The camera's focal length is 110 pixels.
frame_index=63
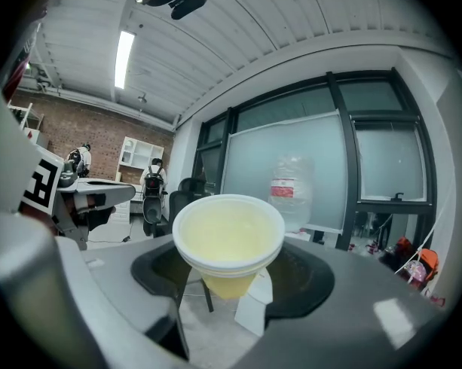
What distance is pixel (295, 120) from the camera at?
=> 44.8 inches
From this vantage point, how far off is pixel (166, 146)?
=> 112.9 inches
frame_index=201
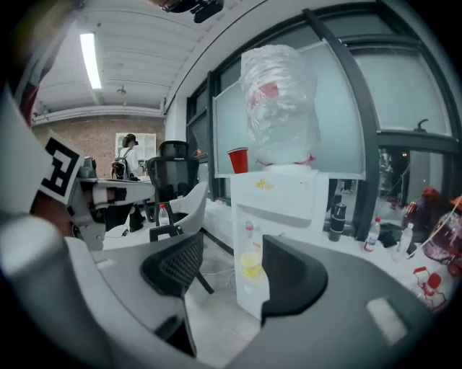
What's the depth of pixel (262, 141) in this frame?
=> 13.1 inches
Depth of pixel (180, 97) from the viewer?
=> 75.6 inches
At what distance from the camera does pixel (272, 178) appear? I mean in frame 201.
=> 10.7 inches
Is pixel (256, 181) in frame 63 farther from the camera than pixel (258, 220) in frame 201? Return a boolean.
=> True
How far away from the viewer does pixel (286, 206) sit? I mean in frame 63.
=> 22.1 inches
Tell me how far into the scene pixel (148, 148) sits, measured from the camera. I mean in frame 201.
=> 90.8 inches
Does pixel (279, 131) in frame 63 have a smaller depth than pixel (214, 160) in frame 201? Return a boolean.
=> True
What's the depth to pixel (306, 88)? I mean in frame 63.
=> 41.9 inches
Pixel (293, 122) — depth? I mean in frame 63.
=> 45.5 inches
